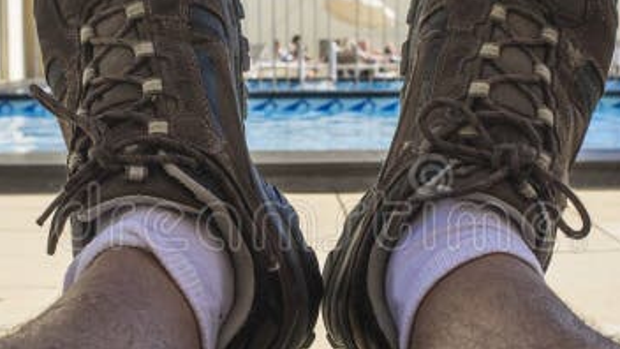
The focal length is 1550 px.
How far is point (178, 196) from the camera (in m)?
0.78
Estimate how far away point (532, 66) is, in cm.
90.7
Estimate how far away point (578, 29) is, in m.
0.95
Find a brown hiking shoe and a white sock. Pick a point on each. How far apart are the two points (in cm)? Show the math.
Brown hiking shoe: pixel (159, 94), depth ≈ 84.3 cm
White sock: pixel (442, 256), depth ≈ 72.0 cm
Offset in the image plane ≈ 16.7 cm
Depth offset = 84.3 - 72.0 = 12.3 cm
Distance = √(offset in the image plane² + depth offset²) = √(16.7² + 12.3²) = 20.7 cm
